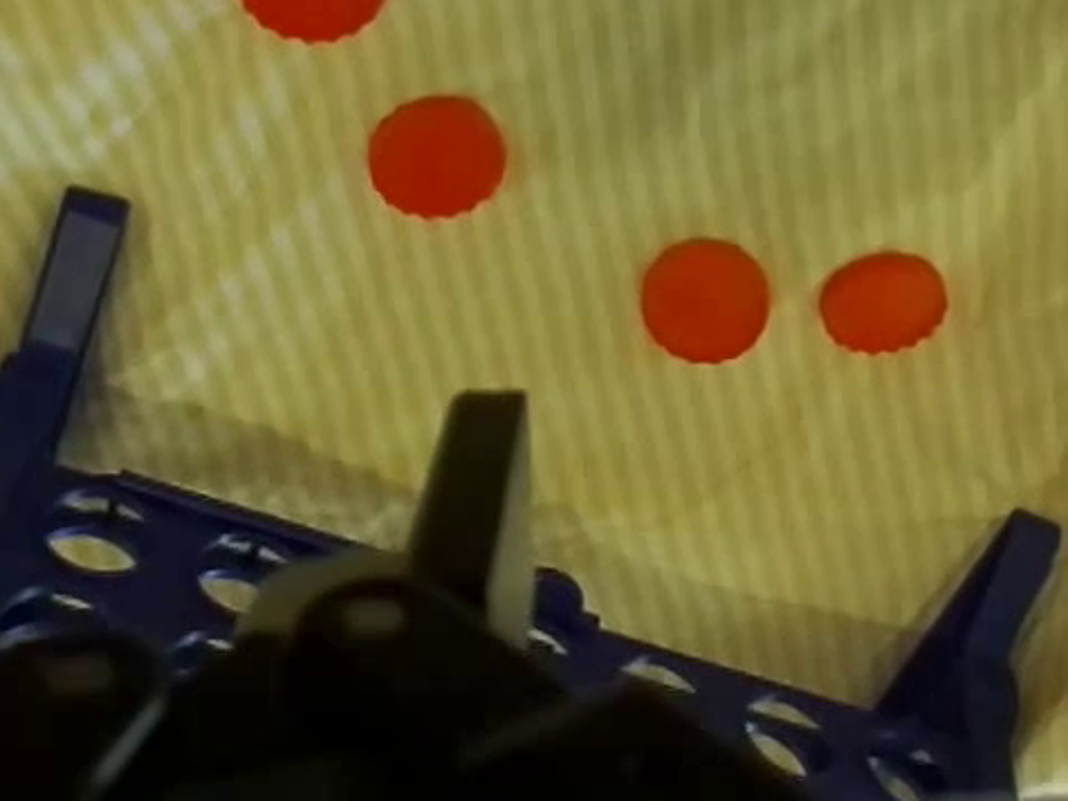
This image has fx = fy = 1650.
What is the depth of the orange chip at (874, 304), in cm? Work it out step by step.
Real size ~ 3.2 cm
Edges: (821, 318), (945, 287)
Size in the image = sqrt((945 - 821)**2 + (318 - 287)**2) = 128 px
Distance = focal length * real size / size in the image = 1650 * 3.2 / 128 = 41.2 cm
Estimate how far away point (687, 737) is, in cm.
9.6
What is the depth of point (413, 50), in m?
0.377
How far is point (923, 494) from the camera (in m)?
0.447
